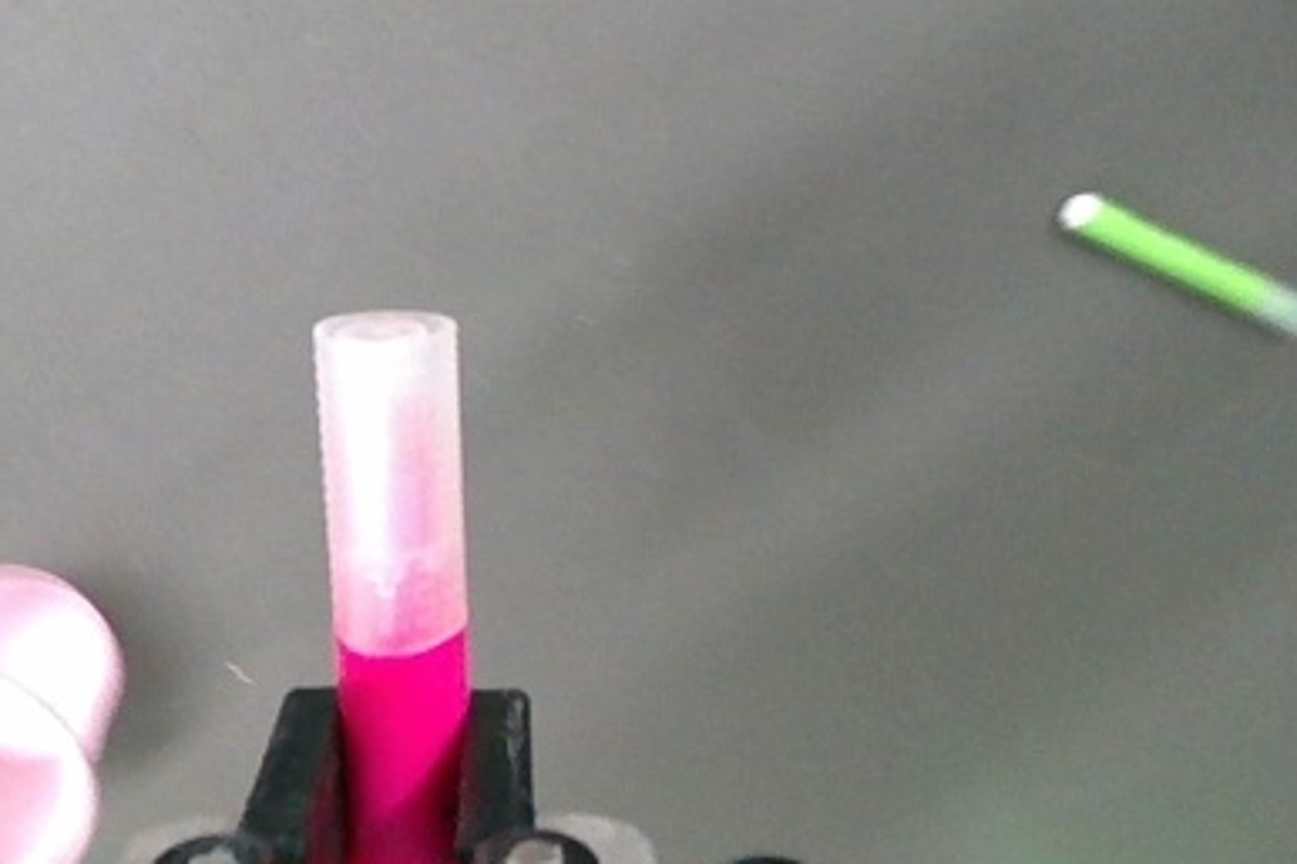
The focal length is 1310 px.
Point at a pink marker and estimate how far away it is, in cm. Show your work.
Pixel: (388, 364)
Endpoints: (344, 720), (465, 713)
Apparent size = √((465 - 344)² + (720 - 713)²) = 121 px
True size ≈ 1.4 cm
Depth = focal length · true size / apparent size = 1310 · 1.4 / 121 = 15.2 cm
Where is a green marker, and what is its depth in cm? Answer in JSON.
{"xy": [1090, 216], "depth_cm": 54.0}
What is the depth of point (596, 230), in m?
0.53
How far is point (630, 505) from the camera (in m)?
0.55
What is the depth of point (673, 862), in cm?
59.4
